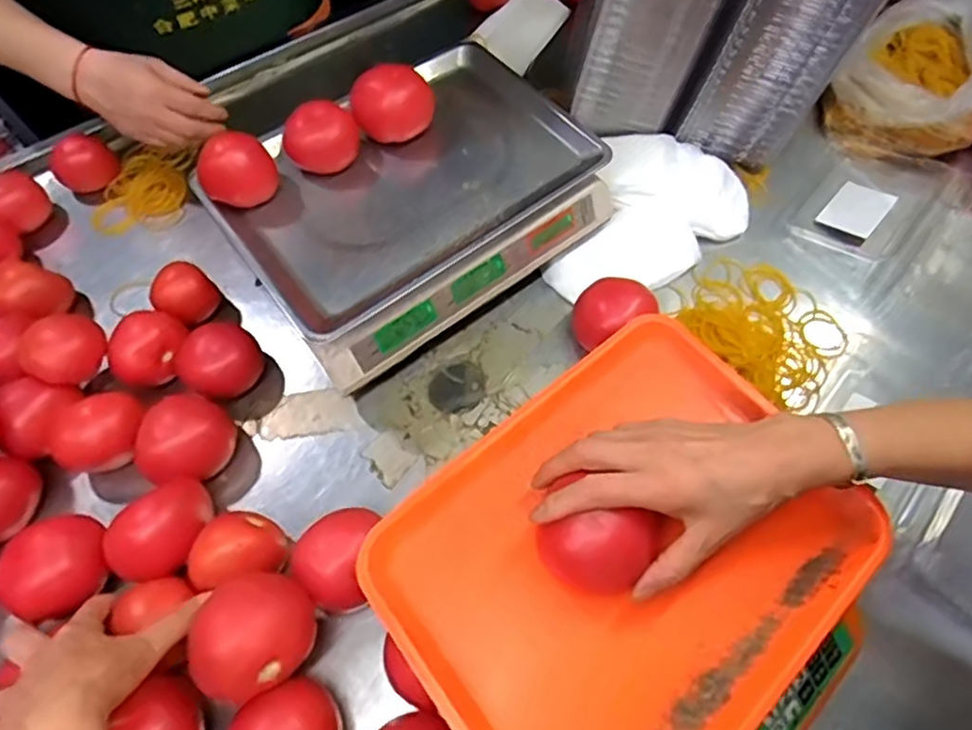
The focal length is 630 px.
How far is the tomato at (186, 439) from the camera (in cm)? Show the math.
Opposite edges: (135, 439), (237, 439)
True span ≈ 8.8 cm
Span in the image = 237 − 135 = 102 px
Depth = focal length × true span ÷ span in the image = 630 × 8.8 ÷ 102 = 54.4 cm
